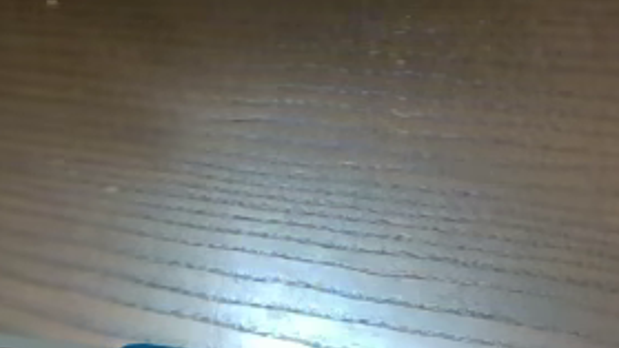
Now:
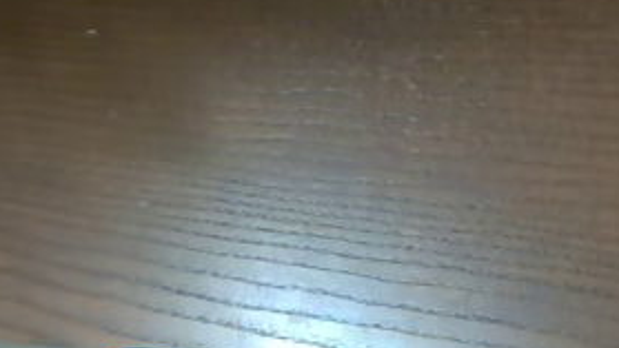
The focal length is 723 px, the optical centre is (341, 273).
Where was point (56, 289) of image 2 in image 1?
[19, 281]
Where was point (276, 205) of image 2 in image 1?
[253, 191]
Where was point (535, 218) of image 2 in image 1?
[534, 206]
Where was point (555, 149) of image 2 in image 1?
[556, 131]
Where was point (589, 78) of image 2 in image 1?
[593, 53]
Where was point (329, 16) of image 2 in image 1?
out of view
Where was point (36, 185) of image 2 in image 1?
out of view
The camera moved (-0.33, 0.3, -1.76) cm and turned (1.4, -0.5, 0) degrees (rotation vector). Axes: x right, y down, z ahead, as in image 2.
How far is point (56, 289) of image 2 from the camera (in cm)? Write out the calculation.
Match in image 1: (19, 281)
Lens distortion: small
Corrected for the turn = (19, 281) rotated by (-1.4, 0.5, 0) degrees = (26, 299)
Shift in x = 26 − 56 = -30 px
Pixels from centre = 26 − 341 = -315 px
Depth = (focal length × move right − pixels from centre × move ahead) ÷ shift = (723 × (-0.33) − (-315) × (-1.76)) ÷ (-30) = (-238.59 − 554.4) ÷ (-30) = -792.99 ÷ (-30) = 26.4 cm
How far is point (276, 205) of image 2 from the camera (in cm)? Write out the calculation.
Match in image 1: (253, 191)
Lens distortion: small
Corrected for the turn = (253, 191) rotated by (-1.4, 0.5, 0) degrees = (260, 209)
Shift in x = 260 − 276 = -16 px
Pixels from centre = 260 − 341 = -81 px
Depth = (focal length × move right − pixels from centre × move ahead) ÷ shift = (723 × (-0.33) − (-81) × (-1.76)) ÷ (-16) = (-238.59 − 142.56) ÷ (-16) = -381.15 ÷ (-16) = 23.8 cm
